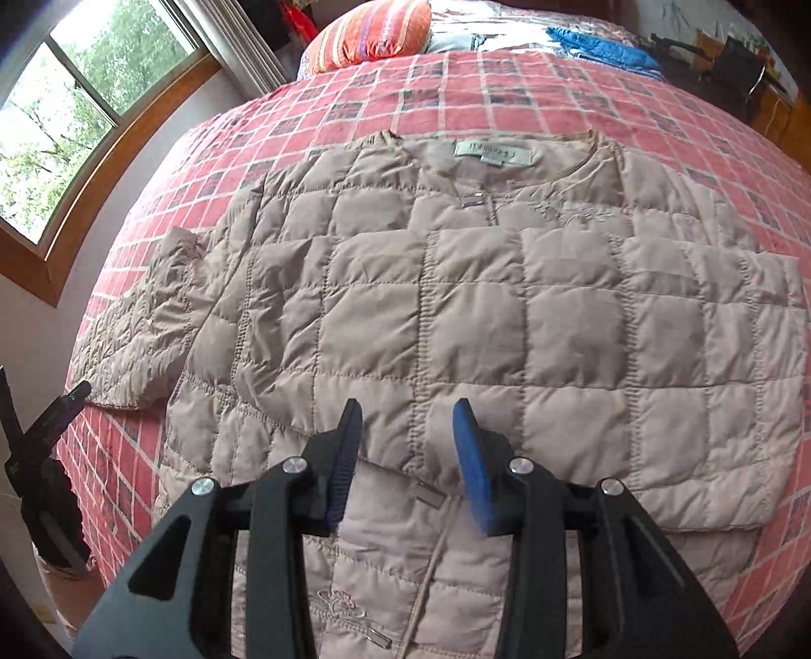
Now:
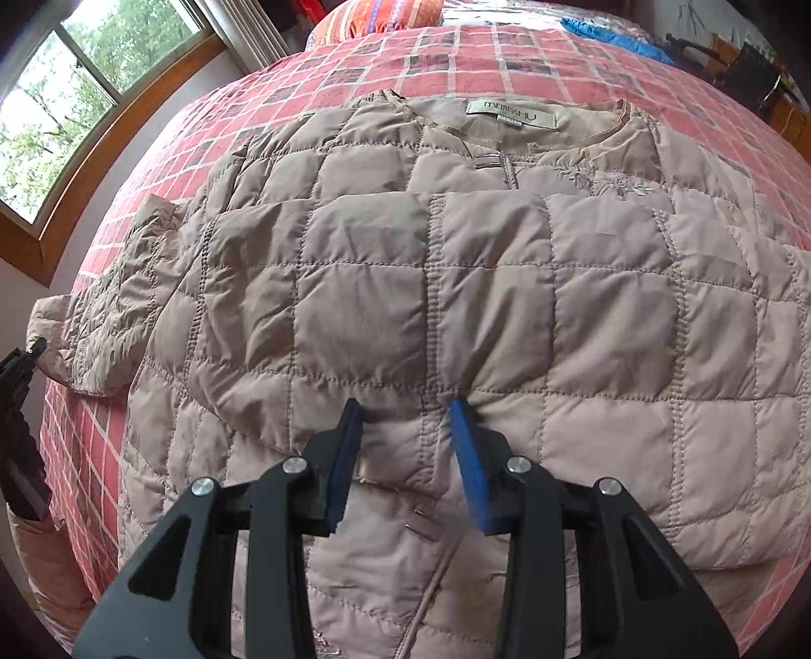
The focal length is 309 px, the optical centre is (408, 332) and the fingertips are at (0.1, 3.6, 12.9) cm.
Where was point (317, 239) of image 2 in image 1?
[339, 266]
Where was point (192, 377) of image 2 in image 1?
[238, 375]
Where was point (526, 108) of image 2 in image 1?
[506, 146]
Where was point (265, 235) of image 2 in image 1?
[298, 264]
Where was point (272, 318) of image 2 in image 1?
[304, 328]
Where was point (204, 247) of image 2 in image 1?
[247, 273]
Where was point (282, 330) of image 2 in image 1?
[310, 337]
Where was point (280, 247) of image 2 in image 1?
[310, 273]
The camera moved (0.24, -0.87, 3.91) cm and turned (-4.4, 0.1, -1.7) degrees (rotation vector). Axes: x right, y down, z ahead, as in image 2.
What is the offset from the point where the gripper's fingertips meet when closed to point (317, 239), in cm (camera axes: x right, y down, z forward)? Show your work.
Same point in image 1: (339, 266)
Lens distortion: too large to triangulate
Depth by eye ≈ 15.3 cm
Right of the camera ≈ -4.8 cm
Down from the camera ≈ -4.9 cm
Offset = (right, down, depth) - fingertips = (-4.8, -4.9, 15.3) - (0.1, 3.6, 12.9) = (-4.9, -8.5, 2.4) cm
Would closing now pinch that exact spot? no
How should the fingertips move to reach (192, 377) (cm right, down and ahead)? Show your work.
Same point in image 1: (238, 375)
Lens distortion: too large to triangulate
Depth by eye ≈ 14.8 cm
Right of the camera ≈ -12.8 cm
Down from the camera ≈ 2.7 cm
Offset = (right, down, depth) - fingertips = (-12.8, 2.7, 14.8) - (0.1, 3.6, 12.9) = (-12.9, -0.9, 1.9) cm
Would closing now pinch that exact spot? no
